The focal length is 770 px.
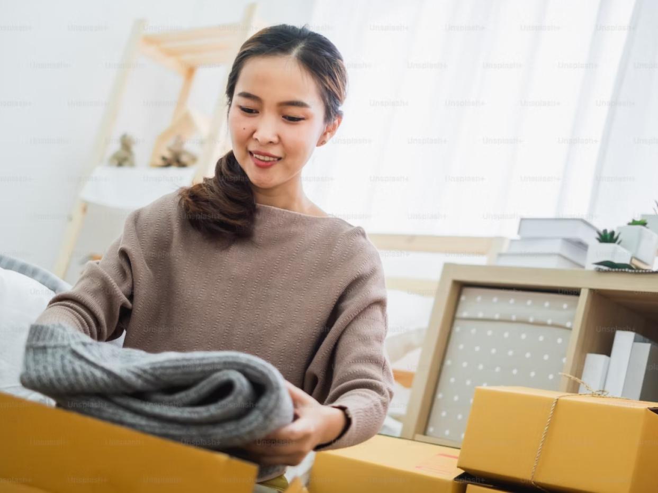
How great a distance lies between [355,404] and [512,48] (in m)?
1.78

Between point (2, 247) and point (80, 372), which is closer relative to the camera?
point (80, 372)

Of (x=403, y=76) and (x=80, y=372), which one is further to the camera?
(x=403, y=76)

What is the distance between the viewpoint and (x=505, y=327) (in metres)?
1.38

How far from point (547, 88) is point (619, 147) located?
0.33 meters

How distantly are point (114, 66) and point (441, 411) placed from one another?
204 cm

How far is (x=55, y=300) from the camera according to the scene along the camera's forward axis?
33.0 inches

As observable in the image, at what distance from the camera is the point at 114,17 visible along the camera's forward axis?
286cm

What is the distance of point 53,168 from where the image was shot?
8.99 feet

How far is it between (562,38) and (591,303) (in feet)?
3.76

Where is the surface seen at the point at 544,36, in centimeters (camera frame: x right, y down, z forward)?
(62, -61, 220)

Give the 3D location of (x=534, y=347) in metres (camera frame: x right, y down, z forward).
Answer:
(0.36, 0.18, 1.33)

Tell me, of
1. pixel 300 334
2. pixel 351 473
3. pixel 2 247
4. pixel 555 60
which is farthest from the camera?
pixel 2 247

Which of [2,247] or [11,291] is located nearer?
[11,291]

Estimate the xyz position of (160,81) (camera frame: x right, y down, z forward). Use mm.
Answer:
(-651, -638, 2983)

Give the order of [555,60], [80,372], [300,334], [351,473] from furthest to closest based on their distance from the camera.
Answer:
[555,60], [351,473], [300,334], [80,372]

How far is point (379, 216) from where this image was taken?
2446mm

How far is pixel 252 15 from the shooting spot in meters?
2.54

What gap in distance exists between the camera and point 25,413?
57cm

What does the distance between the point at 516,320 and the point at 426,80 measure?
1286mm

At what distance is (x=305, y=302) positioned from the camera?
93cm

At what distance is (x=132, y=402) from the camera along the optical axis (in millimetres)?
575

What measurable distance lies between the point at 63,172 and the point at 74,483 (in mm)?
2392
